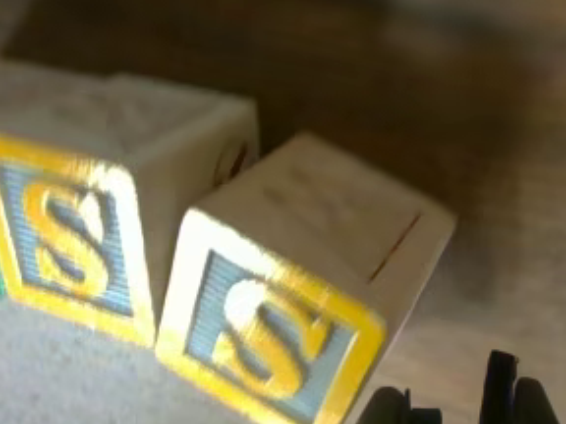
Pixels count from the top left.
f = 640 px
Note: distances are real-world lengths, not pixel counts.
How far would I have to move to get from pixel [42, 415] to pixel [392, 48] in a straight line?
155 mm
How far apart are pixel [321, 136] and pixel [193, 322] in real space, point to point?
37 mm
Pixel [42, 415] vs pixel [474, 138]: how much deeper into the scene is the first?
104 mm
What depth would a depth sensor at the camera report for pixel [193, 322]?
93 mm
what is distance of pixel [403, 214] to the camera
96 mm
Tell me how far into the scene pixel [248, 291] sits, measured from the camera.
85 mm
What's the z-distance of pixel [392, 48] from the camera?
94 mm
